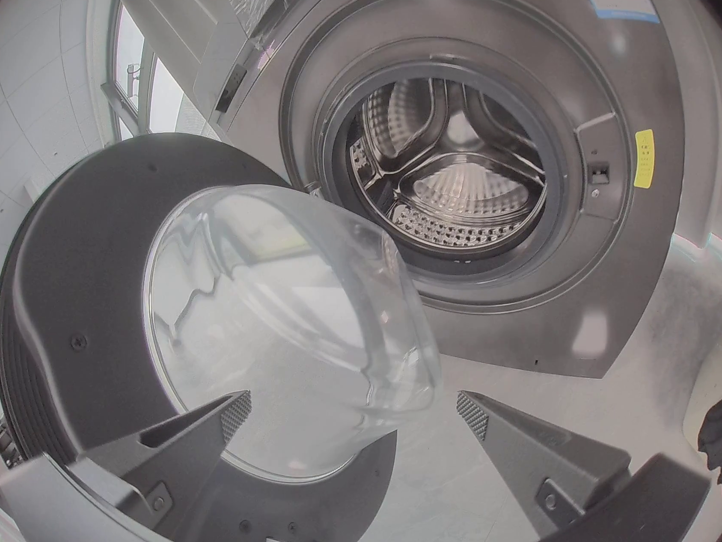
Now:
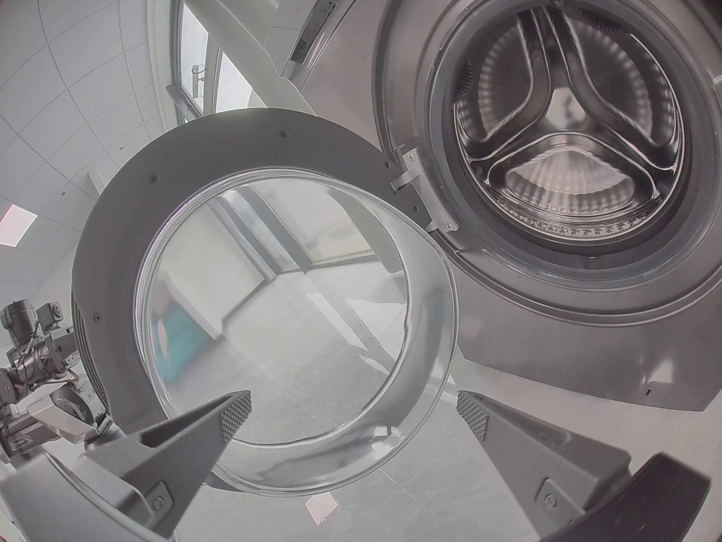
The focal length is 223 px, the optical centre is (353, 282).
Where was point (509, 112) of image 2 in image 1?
[414, 133]
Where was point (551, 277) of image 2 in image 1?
[428, 280]
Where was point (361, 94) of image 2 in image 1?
[274, 145]
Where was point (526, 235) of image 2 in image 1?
[412, 247]
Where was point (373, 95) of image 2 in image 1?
[283, 148]
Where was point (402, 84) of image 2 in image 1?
[303, 143]
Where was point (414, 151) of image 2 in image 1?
[318, 191]
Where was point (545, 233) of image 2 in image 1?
[429, 244]
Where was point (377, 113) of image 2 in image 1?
[287, 161]
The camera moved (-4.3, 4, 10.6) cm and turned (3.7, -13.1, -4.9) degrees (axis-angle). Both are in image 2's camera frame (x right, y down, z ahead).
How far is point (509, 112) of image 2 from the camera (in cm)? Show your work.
Match in image 1: (414, 133)
Lens distortion: too large to triangulate
Depth: about 33.4 cm
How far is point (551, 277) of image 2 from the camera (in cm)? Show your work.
Match in image 1: (428, 280)
Lens distortion: too large to triangulate
Depth: about 22.4 cm
